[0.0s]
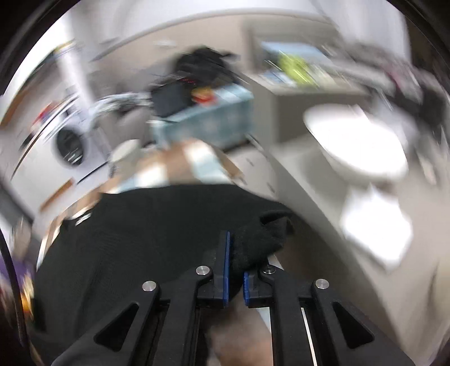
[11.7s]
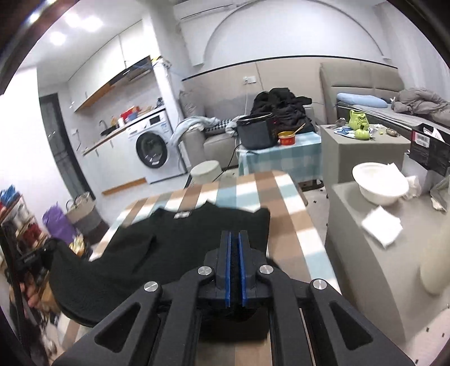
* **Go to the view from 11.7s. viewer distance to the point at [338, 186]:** 366 mm
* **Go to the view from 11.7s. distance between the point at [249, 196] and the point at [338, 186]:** 266 mm
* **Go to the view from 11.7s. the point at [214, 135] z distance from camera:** 2036 mm
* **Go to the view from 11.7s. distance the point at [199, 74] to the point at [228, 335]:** 3026 mm
